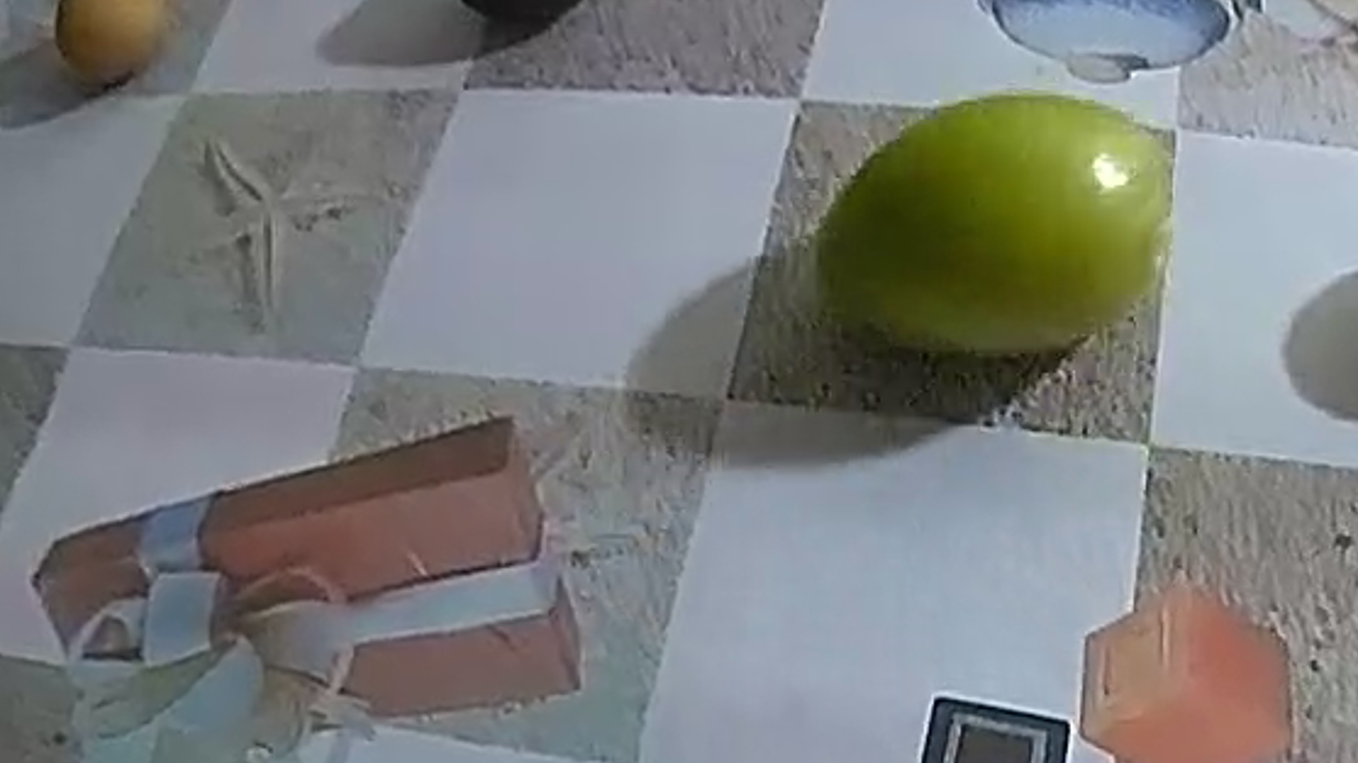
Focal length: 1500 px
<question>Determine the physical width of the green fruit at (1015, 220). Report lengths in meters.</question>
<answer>0.050 meters, roughly.</answer>
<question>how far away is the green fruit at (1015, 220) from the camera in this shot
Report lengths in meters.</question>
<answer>Roughly 0.205 meters from the viewpoint.</answer>
